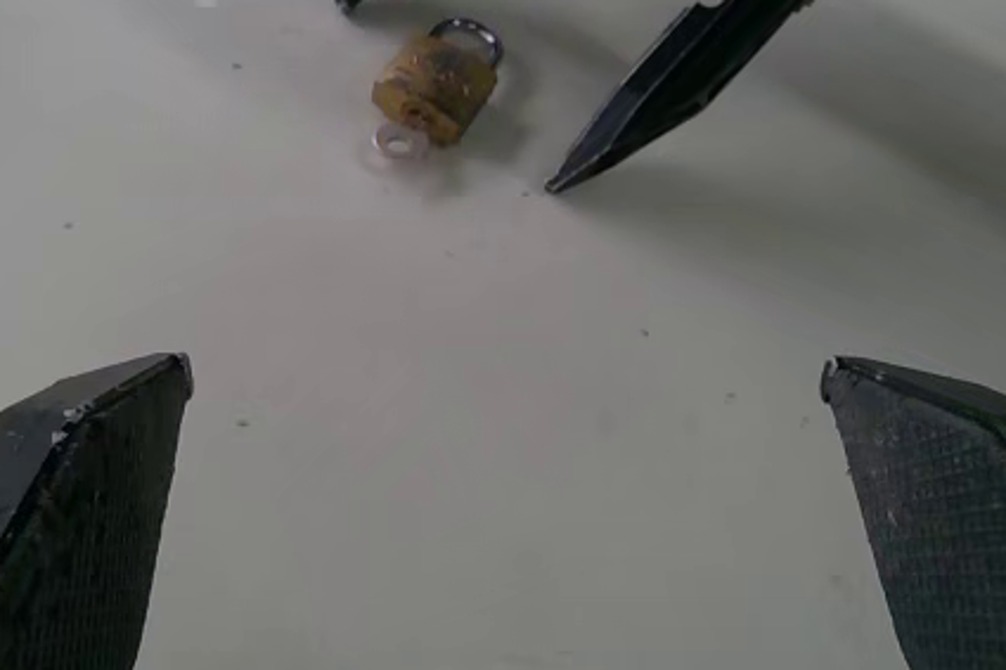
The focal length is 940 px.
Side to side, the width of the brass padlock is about 1.0 in.
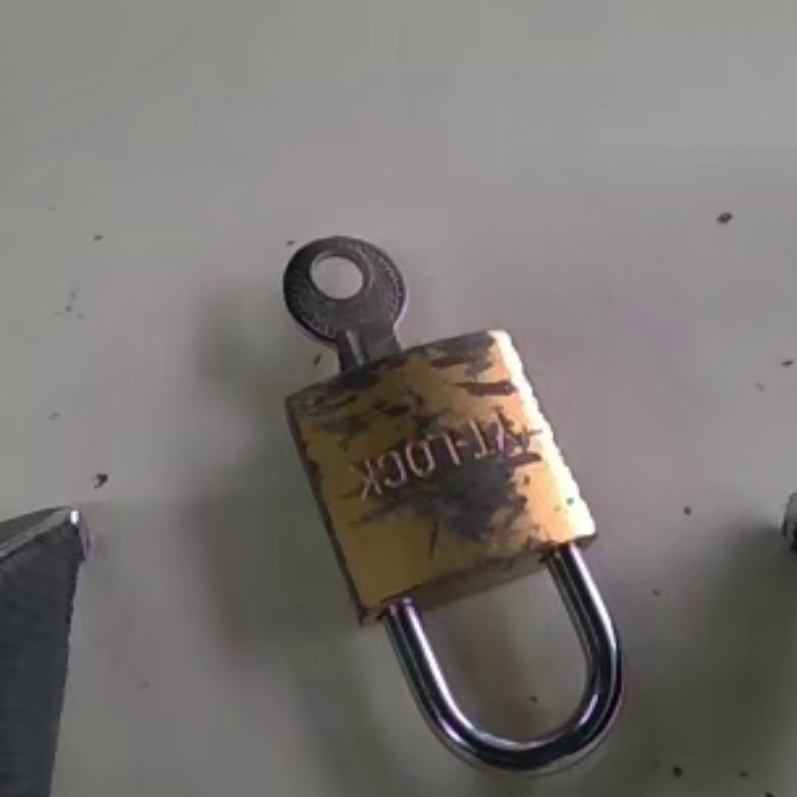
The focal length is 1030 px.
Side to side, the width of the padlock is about 0.9 in.
